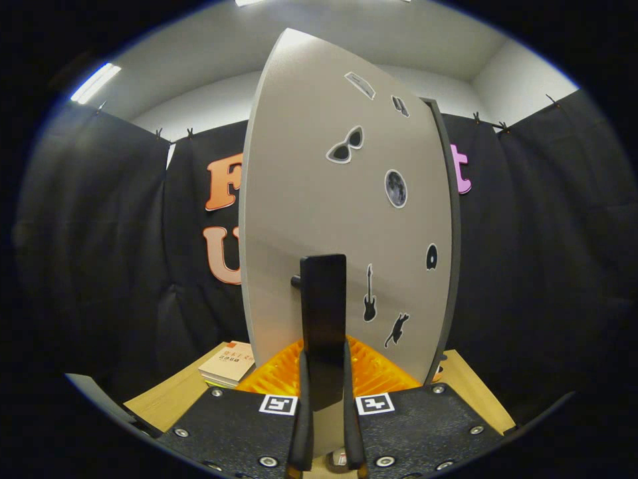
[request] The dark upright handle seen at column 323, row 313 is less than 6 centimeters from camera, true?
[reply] No.
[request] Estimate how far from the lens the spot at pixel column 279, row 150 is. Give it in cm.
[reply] 14 centimeters.
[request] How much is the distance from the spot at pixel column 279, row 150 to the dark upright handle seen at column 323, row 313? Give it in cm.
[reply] 13 centimeters.
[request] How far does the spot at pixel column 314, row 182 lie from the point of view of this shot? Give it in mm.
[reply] 153 millimeters.
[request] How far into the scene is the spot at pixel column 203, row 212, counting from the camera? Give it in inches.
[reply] 33 inches.
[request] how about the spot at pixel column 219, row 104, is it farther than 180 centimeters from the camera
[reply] No.
